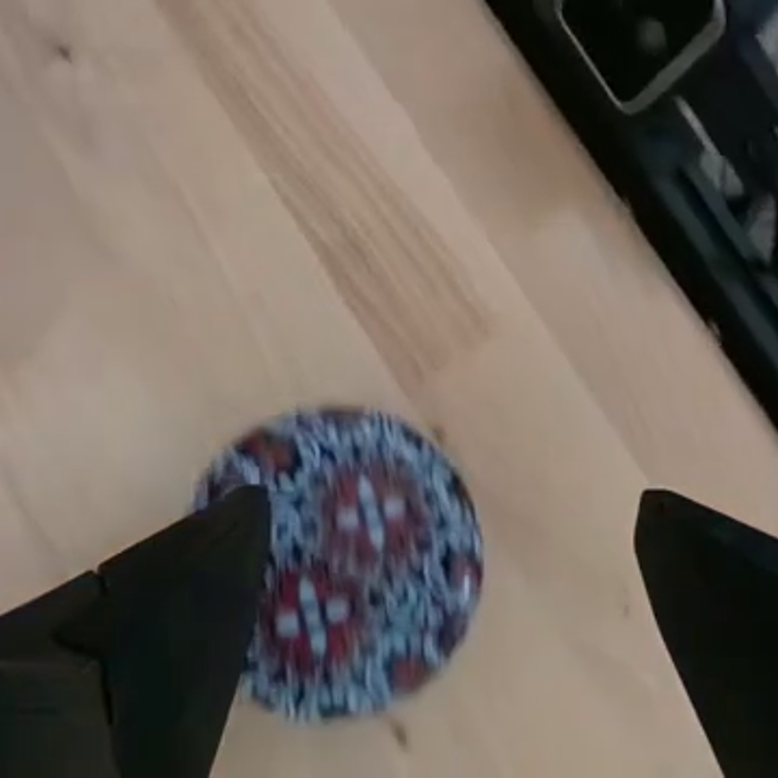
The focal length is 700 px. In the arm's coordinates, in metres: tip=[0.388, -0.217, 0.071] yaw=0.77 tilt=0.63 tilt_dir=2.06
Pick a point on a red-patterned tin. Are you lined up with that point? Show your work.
Red-patterned tin: pixel (346, 556)
Where the gripper would land if lowered vertically: (407, 531)
Error right in the image ≈ -0.013 m
Error up in the image ≈ -0.004 m
Image right, in the arm's axes = (cos(yaw), sin(yaw)) = (cos(0.77), sin(0.77)) = (0.718, 0.696)
Image up, in the arm's axes = (-sin(yaw), cos(yaw)) = (-0.696, 0.718)
Move = error right · image right + error up · image up = -0.013 · (0.718, 0.696) + (-0.004) · (-0.696, 0.718) = (-0.007, -0.012) m
New position = tip + move = (0.388, -0.217) + (-0.007, -0.012) = (0.381, -0.229) m
Distance to move = √((-0.007)² + (-0.012)²) = 0.014 m
Lined up (within 0.02 m)? 0.014 < 0.02, so yes
